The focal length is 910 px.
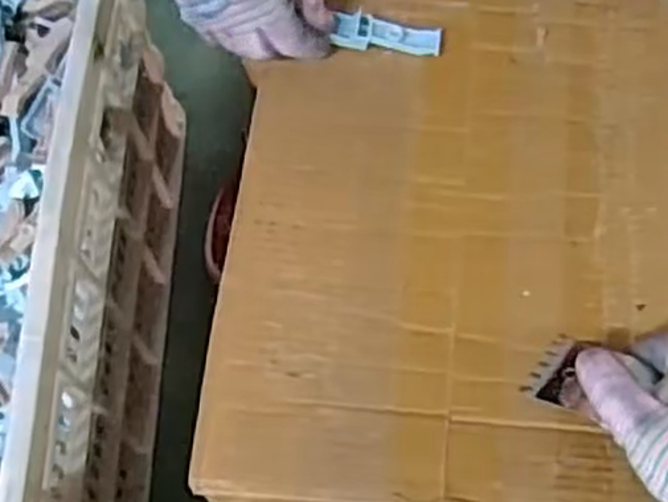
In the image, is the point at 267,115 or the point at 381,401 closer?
the point at 381,401

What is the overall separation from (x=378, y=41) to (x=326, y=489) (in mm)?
308

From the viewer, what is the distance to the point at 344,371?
0.541 m

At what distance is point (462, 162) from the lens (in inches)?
23.82

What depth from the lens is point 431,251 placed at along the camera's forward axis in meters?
0.578

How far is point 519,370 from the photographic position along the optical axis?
534mm

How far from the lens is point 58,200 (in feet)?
2.095

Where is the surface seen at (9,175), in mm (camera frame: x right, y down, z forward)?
(-279, -65, 809)

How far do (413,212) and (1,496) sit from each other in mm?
300

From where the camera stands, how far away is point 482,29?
64.6 centimetres

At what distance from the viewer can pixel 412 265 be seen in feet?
1.876

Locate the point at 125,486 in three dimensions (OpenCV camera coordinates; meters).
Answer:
(-0.186, 0.211, 0.827)

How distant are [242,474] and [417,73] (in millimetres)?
296

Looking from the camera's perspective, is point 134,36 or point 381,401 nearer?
point 381,401

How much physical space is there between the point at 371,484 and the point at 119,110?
438 mm

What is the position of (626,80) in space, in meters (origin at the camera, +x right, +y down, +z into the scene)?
(0.204, -0.119, 0.629)

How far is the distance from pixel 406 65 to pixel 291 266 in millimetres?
172

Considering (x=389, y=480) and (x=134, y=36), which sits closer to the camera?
(x=389, y=480)

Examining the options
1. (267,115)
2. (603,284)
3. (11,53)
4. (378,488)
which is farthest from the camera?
(11,53)

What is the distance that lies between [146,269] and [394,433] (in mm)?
451

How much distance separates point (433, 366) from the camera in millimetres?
540

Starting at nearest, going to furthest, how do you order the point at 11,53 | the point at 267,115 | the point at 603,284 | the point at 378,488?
the point at 378,488 < the point at 603,284 < the point at 267,115 < the point at 11,53

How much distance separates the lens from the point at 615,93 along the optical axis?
2.050 ft
